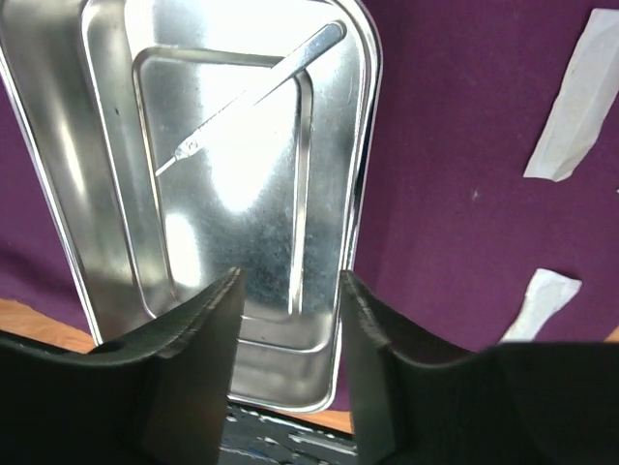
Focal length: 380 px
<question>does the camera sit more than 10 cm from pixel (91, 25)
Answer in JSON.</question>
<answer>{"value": true}</answer>
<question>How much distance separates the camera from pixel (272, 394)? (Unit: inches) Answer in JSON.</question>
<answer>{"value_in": 9.8}</answer>
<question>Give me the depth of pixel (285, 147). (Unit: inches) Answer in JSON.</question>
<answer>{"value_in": 7.8}</answer>
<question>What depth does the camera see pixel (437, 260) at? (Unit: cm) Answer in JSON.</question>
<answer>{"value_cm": 21.6}</answer>
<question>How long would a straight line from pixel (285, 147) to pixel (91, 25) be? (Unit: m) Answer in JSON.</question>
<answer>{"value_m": 0.113}</answer>
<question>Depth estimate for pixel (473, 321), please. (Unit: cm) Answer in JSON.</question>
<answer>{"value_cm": 23.3}</answer>
